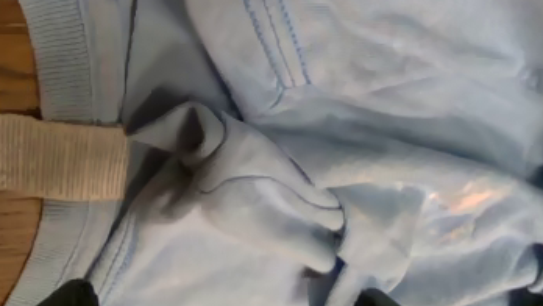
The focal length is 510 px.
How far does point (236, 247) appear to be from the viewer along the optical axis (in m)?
0.193

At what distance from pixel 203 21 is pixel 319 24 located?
3.6 cm

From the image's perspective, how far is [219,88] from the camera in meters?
0.157

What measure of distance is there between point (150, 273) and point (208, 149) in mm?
67

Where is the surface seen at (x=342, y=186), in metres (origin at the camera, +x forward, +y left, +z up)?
(0.174, -0.023, -0.011)

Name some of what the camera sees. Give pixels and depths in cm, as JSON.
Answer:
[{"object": "collar", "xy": [64, 2], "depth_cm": 12.8}, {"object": "neck label", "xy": [39, 155], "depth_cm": 15.0}]

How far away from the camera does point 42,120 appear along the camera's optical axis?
0.144 meters

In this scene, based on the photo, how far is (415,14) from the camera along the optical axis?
16.5 centimetres

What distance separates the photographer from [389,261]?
0.658 feet

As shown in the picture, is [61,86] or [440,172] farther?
[440,172]

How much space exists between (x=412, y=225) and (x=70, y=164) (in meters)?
0.125

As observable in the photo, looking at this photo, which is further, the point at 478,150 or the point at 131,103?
the point at 478,150

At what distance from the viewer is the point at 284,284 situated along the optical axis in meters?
0.215

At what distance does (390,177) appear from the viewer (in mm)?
182

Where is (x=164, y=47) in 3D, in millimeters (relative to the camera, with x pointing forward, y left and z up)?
(144, 31, 31)

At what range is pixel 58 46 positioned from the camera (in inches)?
5.26

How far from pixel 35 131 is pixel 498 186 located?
0.549 ft

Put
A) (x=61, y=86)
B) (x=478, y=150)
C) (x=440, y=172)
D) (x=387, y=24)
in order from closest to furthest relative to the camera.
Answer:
(x=61, y=86), (x=387, y=24), (x=440, y=172), (x=478, y=150)
